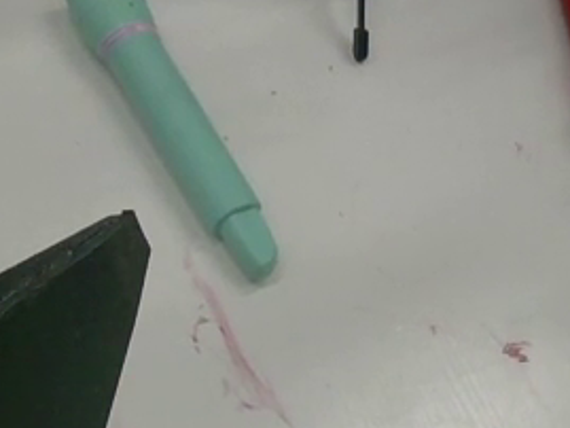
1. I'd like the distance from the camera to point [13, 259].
46.3 centimetres
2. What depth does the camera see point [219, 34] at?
57.2 centimetres
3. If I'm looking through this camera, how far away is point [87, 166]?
50.1 centimetres
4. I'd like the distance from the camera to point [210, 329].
45.7 centimetres
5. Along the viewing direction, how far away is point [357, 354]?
45.9 centimetres
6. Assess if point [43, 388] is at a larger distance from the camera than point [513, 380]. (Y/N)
N
